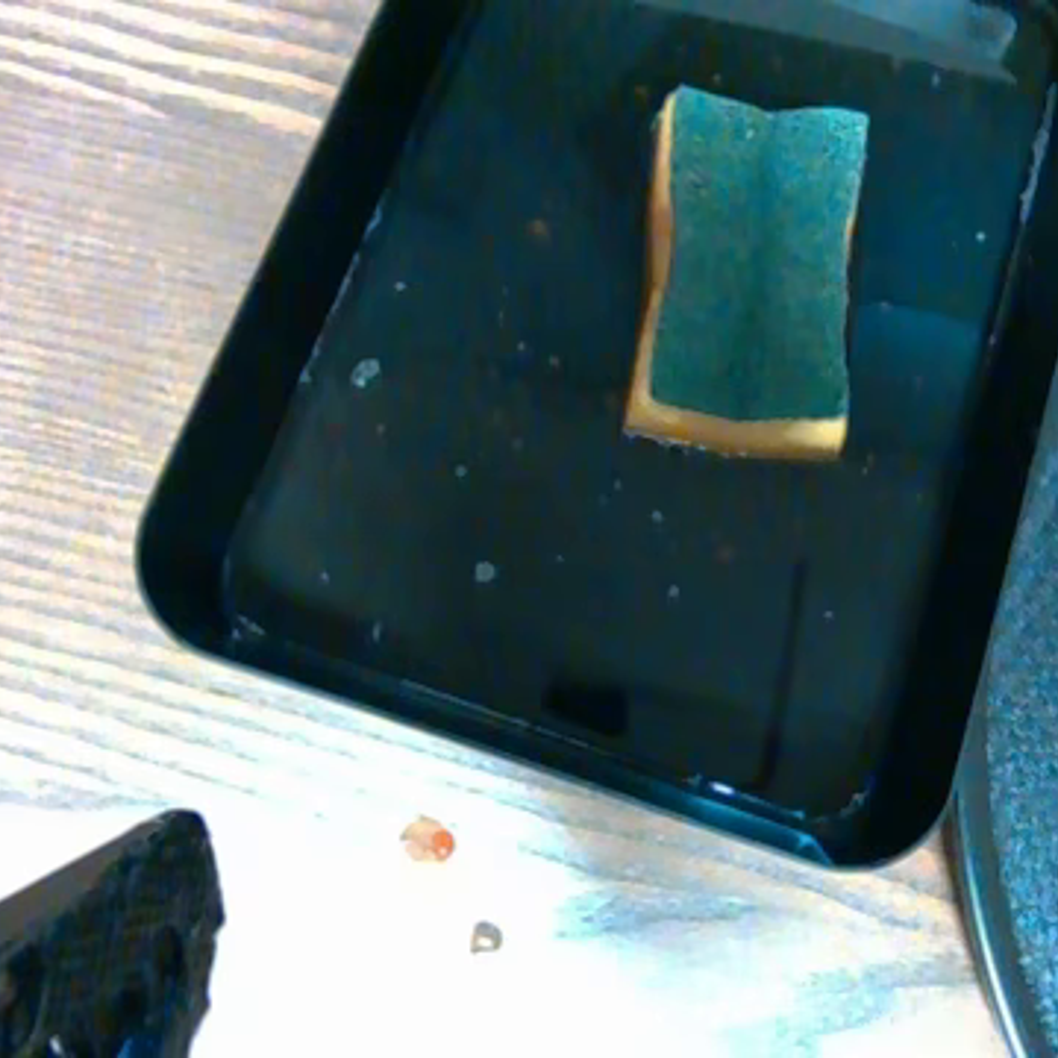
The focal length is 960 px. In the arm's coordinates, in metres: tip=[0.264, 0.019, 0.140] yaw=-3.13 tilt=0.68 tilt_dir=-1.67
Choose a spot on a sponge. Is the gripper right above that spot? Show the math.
Sponge: at (742, 380)
Where the gripper would land: (581, 792)
Offset right in the image ≈ 0.035 m
Offset up in the image ≈ 0.100 m
Image right, in the arm's axes = (cos(yaw), sin(yaw)) = (cos(-3.13), sin(-3.13)) = (-1.000, -0.012)
Image up, in the arm's axes = (-sin(yaw), cos(yaw)) = (0.012, -1.000)
Move = offset right * image right + offset up * image up = 0.035 * (-1.000, -0.012) + 0.100 * (0.012, -1.000) = (-0.034, -0.100) m
New position = tip + move = (0.264, 0.019) + (-0.034, -0.100) = (0.230, -0.081) m
Length of the move = sqrt((-0.034)^2 + (-0.100)^2) = 0.106 m
Lined up (within 0.02 m)? 0.106 >= 0.02, so no
